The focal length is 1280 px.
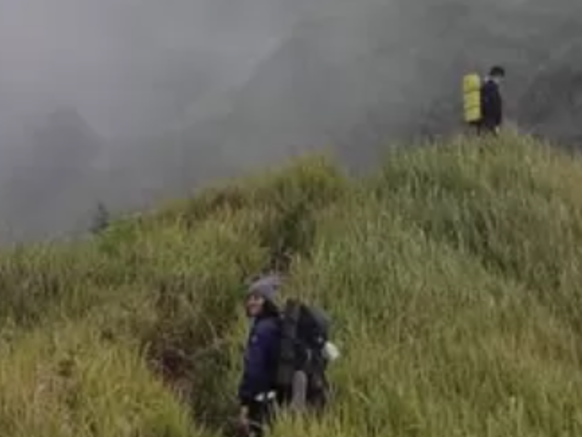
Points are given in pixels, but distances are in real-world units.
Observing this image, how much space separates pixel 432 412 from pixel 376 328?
2.25m

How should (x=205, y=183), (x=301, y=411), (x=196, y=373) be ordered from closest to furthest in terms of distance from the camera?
1. (x=301, y=411)
2. (x=196, y=373)
3. (x=205, y=183)

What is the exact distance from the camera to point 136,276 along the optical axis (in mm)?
12232

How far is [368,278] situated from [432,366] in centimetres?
235

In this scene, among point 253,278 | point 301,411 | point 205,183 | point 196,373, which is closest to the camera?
point 301,411

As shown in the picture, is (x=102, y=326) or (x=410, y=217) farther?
(x=410, y=217)

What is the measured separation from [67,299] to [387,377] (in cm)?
395

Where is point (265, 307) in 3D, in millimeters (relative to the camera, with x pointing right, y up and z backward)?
(-162, -570, -8184)

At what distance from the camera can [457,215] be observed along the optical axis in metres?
13.6

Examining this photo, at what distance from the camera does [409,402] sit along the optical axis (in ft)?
26.6

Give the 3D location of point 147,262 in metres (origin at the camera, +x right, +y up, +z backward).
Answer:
(-1.42, -0.44, -12.64)

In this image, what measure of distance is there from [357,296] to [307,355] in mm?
3027

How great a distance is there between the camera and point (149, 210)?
16.4 m

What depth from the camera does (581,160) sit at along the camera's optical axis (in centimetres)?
1694

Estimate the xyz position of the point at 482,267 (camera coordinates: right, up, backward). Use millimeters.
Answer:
(1840, -479, -12424)

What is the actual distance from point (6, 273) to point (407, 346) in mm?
4766

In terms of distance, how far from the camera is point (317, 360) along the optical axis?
807 cm

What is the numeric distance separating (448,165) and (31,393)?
27.5 feet

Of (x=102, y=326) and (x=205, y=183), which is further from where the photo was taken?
(x=205, y=183)

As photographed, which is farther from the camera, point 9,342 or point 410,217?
point 410,217

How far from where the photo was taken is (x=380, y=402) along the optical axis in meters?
8.11

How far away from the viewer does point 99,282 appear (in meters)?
12.2

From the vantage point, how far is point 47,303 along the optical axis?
11.5 metres
